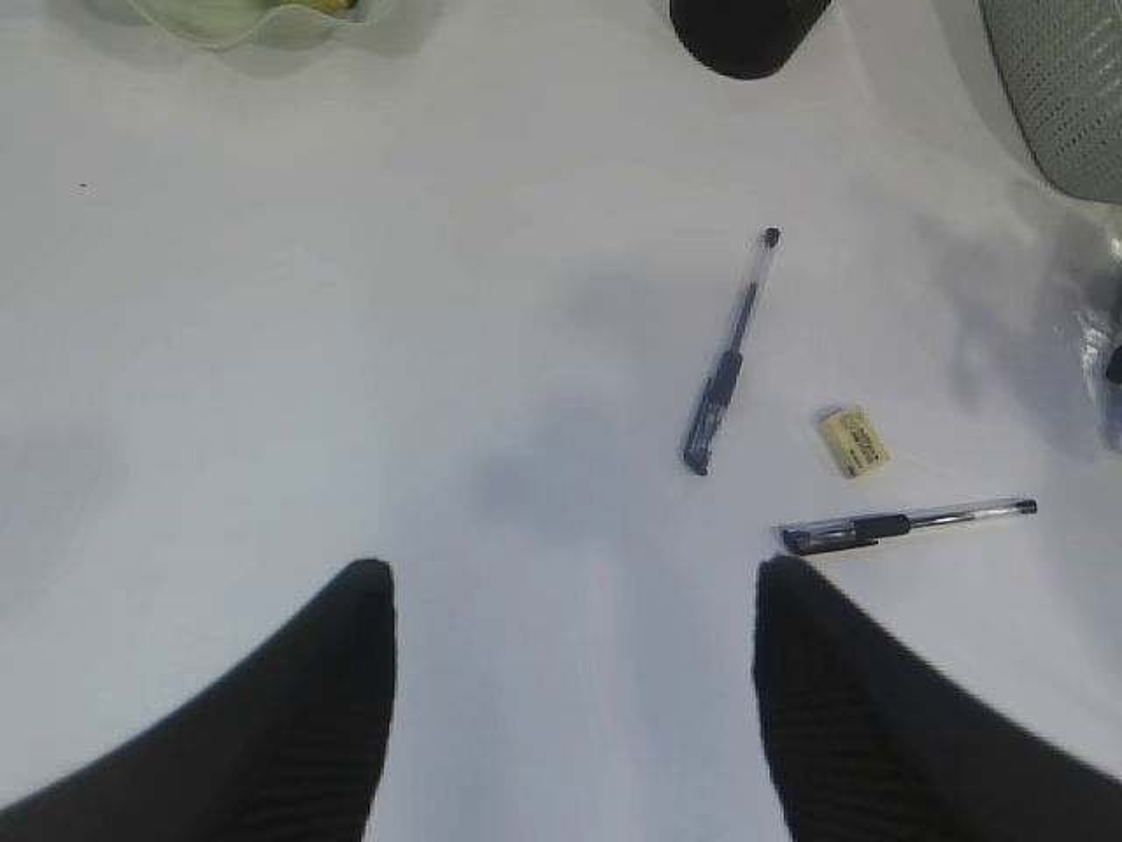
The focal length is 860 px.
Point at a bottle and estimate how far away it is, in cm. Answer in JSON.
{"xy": [742, 39], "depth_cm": 48.2}
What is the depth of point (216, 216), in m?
0.388
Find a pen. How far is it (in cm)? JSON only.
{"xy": [844, 534], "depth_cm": 41.5}
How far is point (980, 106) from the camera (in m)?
0.556
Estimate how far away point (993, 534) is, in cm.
44.7
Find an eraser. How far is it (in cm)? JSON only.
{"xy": [854, 446], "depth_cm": 43.0}
